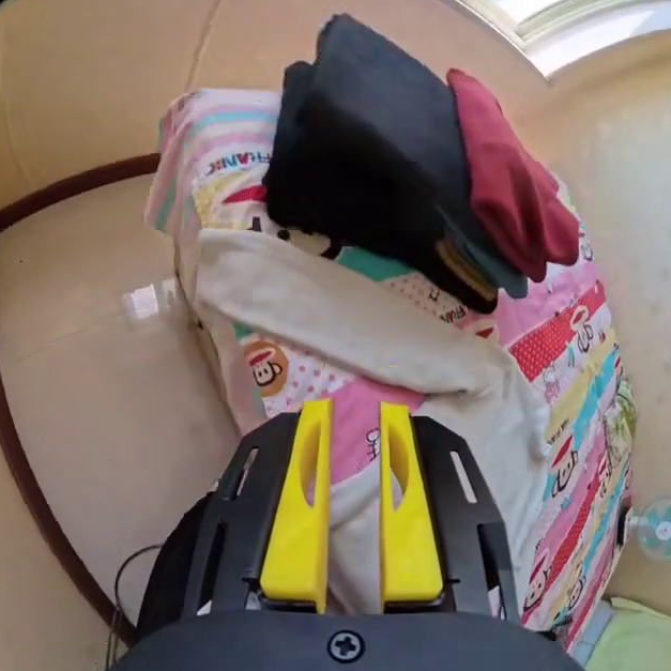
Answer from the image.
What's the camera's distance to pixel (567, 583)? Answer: Approximately 24.8 in
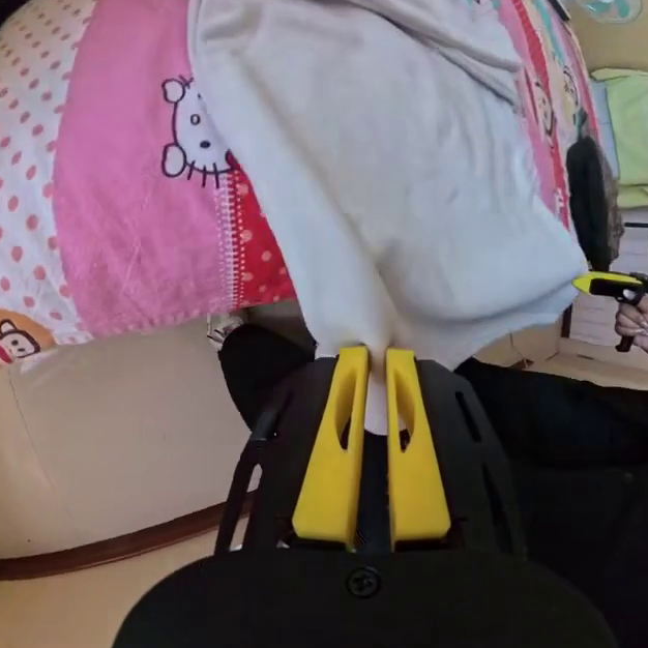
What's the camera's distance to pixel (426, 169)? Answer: Approximately 10.4 in
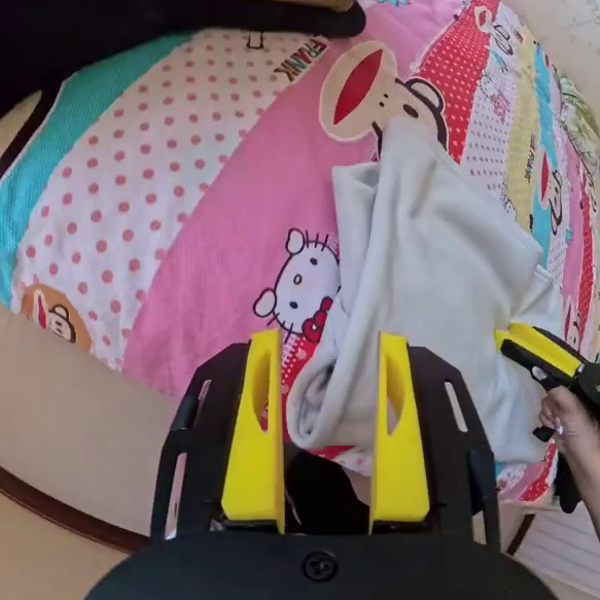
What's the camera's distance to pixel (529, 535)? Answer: Approximately 61.0 in
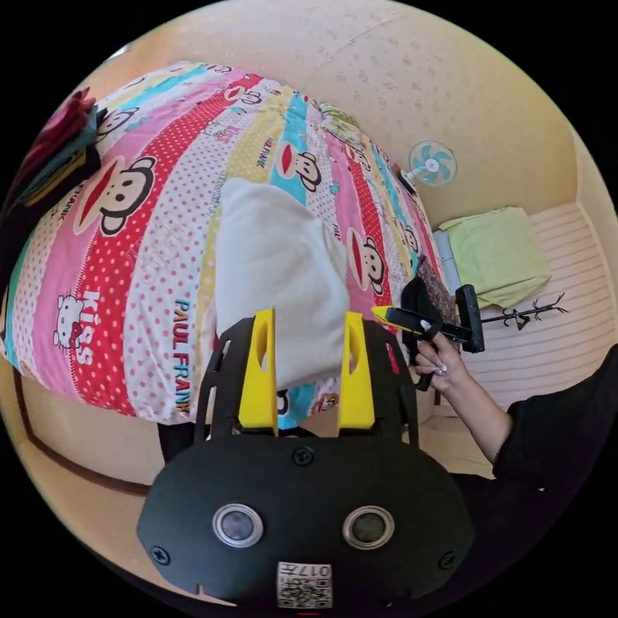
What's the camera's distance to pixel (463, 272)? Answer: Approximately 64.9 in
